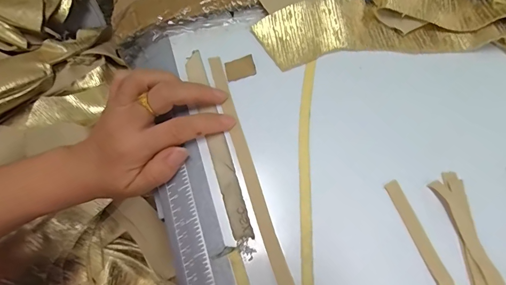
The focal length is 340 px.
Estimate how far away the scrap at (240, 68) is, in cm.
29.2
